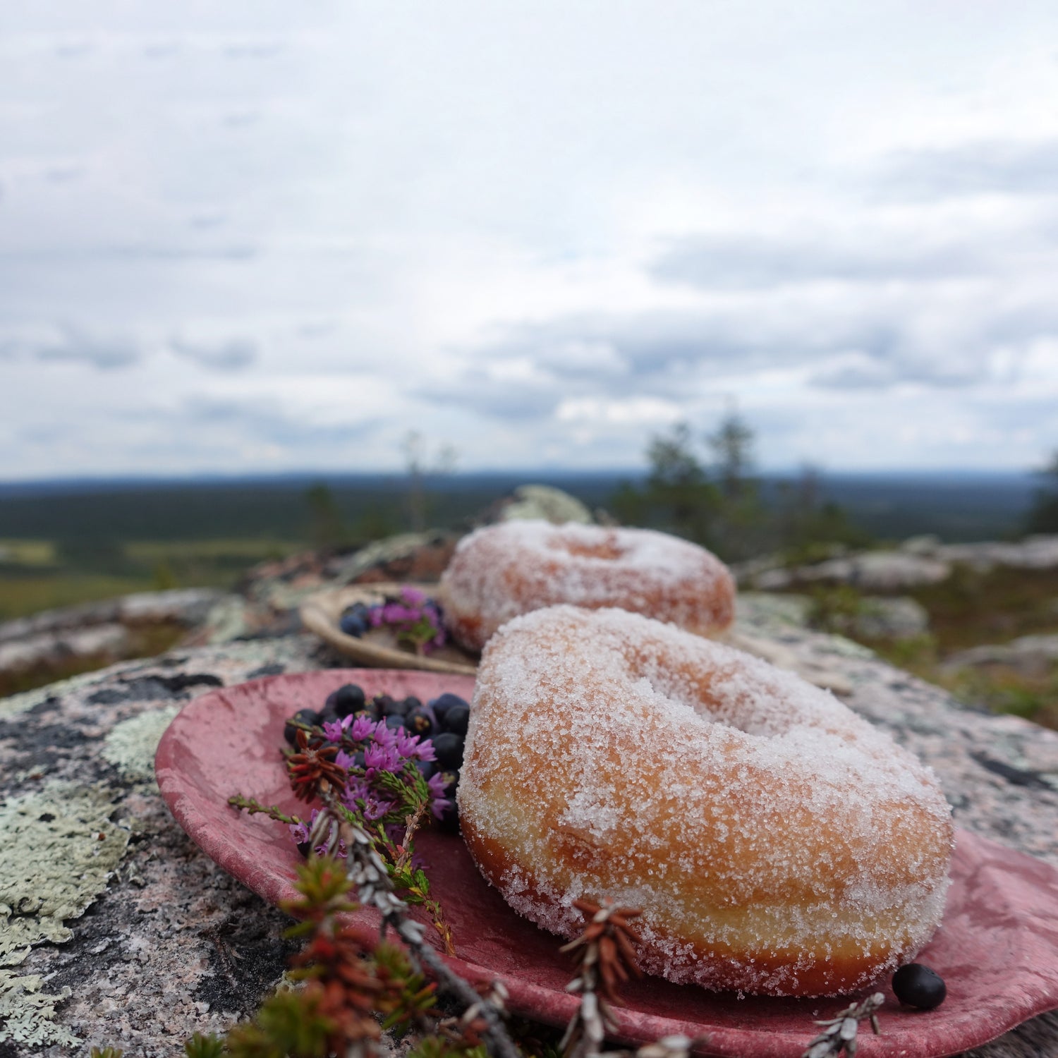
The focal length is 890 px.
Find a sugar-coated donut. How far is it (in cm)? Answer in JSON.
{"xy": [700, 805], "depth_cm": 15.6}
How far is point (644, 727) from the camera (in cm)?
16.6
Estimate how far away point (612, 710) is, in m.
0.17
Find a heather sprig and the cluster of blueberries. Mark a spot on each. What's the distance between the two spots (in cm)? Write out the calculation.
Heather sprig: at (366, 798), depth ≈ 17.0 cm
Cluster of blueberries: at (410, 719), depth ≈ 20.7 cm
Gap across the image ≈ 0.8 cm
Depth gap = 20.7 − 17.0 = 3.7 cm
Total distance = √(gap across the image² + depth gap²) = √(0.8² + 3.7²) = 3.8 cm
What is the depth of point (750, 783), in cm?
15.9
